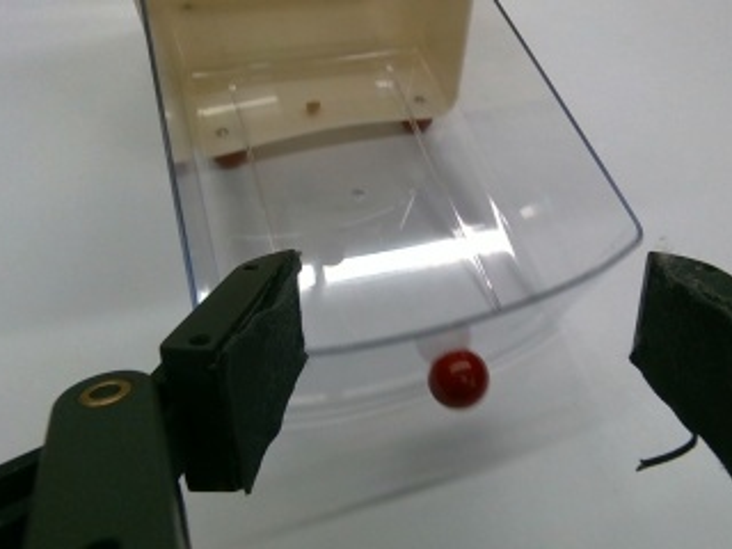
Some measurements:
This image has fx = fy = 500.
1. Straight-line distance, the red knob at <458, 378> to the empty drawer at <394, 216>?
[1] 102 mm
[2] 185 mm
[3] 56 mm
[1] 102 mm
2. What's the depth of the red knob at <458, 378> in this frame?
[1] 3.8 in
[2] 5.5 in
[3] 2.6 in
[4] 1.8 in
[2] 5.5 in
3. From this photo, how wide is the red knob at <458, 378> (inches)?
0.7 in.
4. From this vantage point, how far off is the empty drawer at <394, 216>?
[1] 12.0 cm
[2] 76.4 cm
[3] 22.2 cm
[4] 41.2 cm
[3] 22.2 cm
